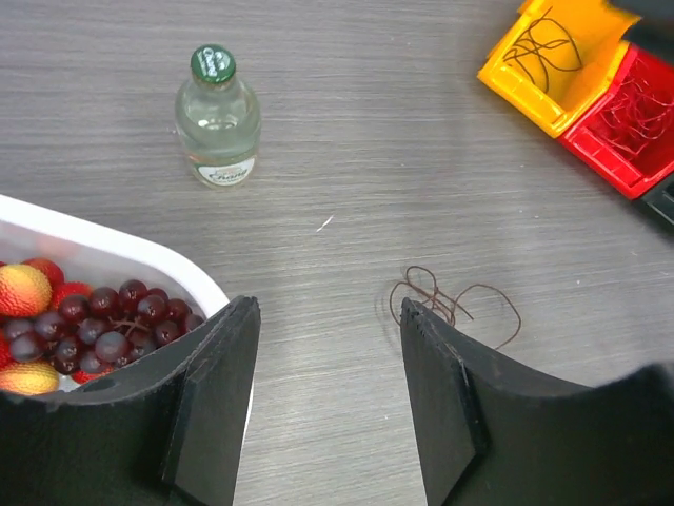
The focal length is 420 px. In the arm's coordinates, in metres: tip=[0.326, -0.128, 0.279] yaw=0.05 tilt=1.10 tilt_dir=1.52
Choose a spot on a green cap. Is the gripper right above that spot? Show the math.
Green cap: at (214, 65)
Where the gripper would land: (274, 330)
Gap right in the image ≈ -0.055 m
Gap up in the image ≈ 0.153 m
Image right, in the arm's axes = (cos(yaw), sin(yaw)) = (cos(0.05), sin(0.05)) = (0.999, 0.050)
Image up, in the arm's axes = (-sin(yaw), cos(yaw)) = (-0.050, 0.999)
Move = gap right × image right + gap up × image up = -0.055 × (0.999, 0.050) + 0.153 × (-0.050, 0.999) = (-0.063, 0.150) m
Goal = tip + move = (0.326, -0.128) + (-0.063, 0.150) = (0.263, 0.022) m
Distance to move = √((-0.063)² + 0.150²) = 0.163 m
Lined up (within 0.02 m)? 0.163 ≥ 0.02, so no
